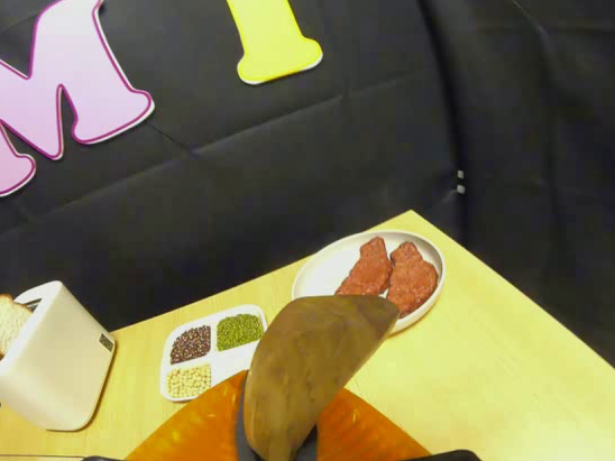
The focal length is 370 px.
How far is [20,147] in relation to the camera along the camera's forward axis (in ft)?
1.50

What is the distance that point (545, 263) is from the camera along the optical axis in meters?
0.72

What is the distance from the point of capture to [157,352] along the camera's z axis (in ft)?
1.60

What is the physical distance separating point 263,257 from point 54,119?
0.50m

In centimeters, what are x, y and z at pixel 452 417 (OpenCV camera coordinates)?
(14.0, 19.9, 27.5)

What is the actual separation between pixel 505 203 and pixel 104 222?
2.794ft

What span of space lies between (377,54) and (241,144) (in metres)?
0.35

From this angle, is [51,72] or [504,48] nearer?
[51,72]

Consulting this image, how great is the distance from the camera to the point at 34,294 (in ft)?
1.41

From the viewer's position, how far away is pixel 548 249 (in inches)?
27.36

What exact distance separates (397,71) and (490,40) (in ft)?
0.72

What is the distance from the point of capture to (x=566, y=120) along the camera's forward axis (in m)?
0.52

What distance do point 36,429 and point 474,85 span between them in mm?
1097

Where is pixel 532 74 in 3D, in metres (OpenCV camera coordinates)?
(0.439, -0.324, 0.525)

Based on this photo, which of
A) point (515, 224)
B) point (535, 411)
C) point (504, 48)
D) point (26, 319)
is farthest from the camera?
point (515, 224)

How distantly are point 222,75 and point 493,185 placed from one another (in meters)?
0.65

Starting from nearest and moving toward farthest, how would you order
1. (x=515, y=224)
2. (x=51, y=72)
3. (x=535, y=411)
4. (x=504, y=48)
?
(x=535, y=411)
(x=51, y=72)
(x=504, y=48)
(x=515, y=224)

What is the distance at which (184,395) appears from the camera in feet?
1.25

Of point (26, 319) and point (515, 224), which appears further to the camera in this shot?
point (515, 224)

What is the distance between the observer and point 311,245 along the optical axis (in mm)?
749

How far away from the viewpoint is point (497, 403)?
10.56 inches

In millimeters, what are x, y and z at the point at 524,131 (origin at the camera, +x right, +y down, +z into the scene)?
(451, -220, 616)

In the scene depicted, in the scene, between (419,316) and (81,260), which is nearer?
(419,316)
